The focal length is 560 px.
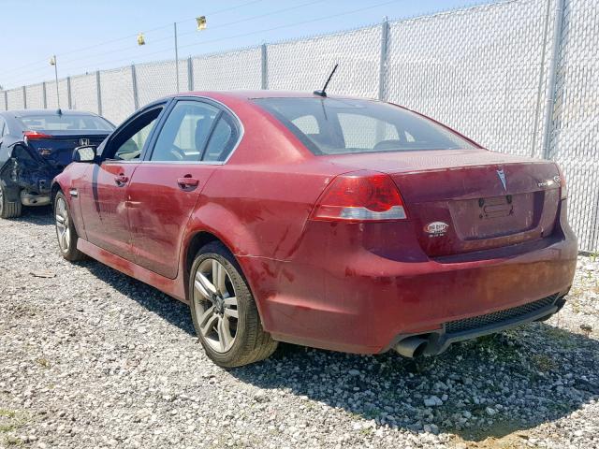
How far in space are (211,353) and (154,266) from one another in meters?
0.87

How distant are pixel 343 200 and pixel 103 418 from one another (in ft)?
5.26

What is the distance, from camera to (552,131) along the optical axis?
20.3ft

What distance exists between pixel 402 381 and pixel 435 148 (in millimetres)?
1338

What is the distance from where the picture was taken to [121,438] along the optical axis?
2600 millimetres

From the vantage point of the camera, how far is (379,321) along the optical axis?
248 centimetres

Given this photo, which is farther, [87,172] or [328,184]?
[87,172]

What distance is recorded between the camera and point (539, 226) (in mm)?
2918

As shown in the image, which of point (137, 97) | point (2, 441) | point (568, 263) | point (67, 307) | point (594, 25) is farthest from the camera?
point (137, 97)

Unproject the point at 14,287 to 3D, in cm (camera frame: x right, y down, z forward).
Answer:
(-247, 55, 484)

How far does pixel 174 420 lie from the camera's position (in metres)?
2.75

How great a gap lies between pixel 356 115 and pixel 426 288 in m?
1.53

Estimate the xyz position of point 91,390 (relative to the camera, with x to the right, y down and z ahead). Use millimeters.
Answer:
(-1135, 906, 3045)

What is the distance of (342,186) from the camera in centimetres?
252

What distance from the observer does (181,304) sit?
174 inches

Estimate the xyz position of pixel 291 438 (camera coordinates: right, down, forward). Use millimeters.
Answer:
(-37, 991, 2588)

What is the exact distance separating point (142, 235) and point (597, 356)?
10.0 feet

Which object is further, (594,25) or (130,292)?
(594,25)

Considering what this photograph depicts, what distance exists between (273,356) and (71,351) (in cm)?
130

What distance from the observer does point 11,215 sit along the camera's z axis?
8328 mm

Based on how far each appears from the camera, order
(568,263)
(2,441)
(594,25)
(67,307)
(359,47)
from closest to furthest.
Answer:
(2,441)
(568,263)
(67,307)
(594,25)
(359,47)

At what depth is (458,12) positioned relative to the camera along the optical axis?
22.8ft

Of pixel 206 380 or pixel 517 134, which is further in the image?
pixel 517 134
